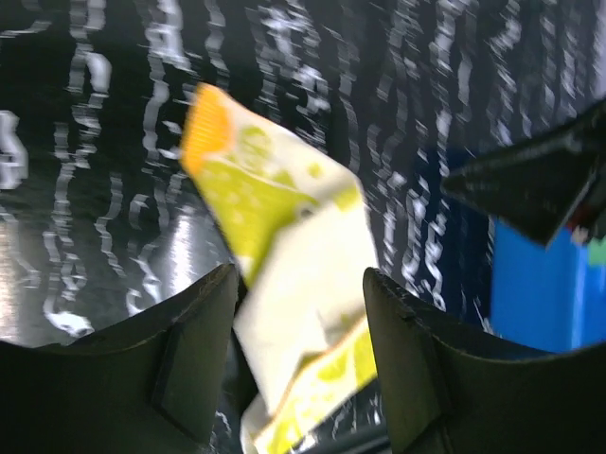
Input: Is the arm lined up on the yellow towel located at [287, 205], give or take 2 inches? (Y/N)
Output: N
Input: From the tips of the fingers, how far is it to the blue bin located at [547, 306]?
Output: 16.2 inches
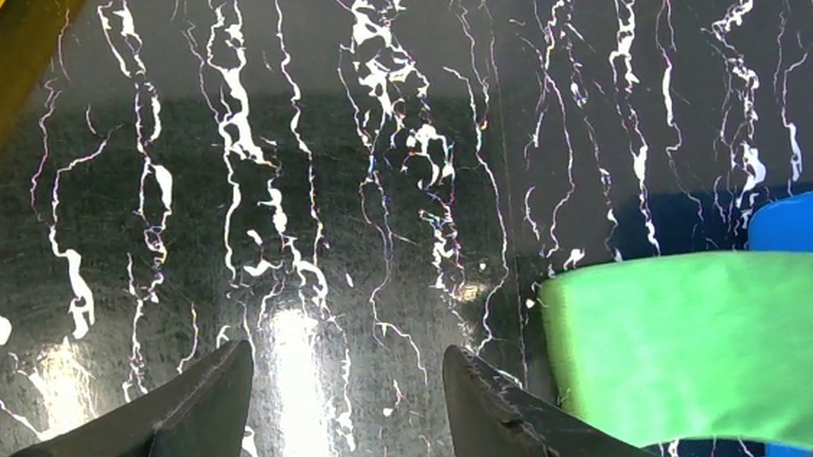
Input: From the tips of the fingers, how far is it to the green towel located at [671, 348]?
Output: 14.4 inches
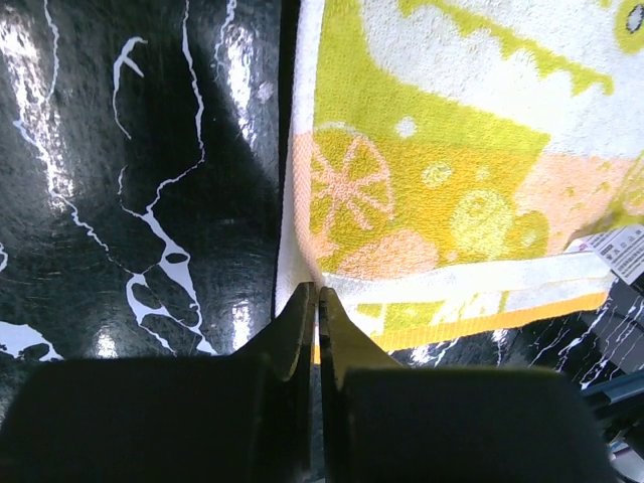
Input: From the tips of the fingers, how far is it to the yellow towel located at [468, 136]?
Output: 3.4 inches
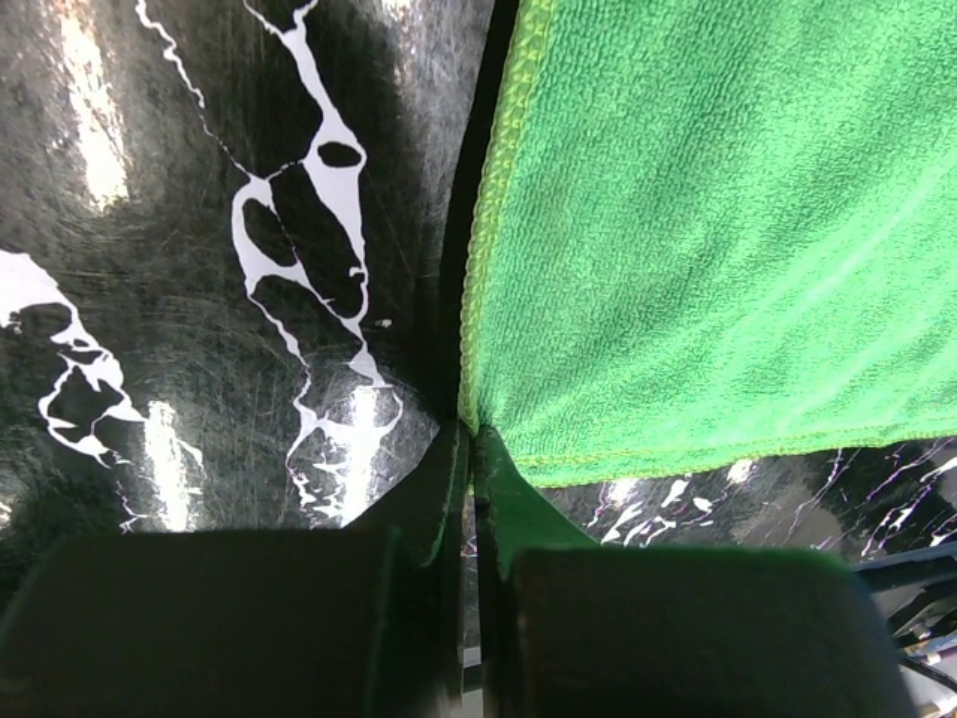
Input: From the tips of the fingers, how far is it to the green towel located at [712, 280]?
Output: 2.8 inches
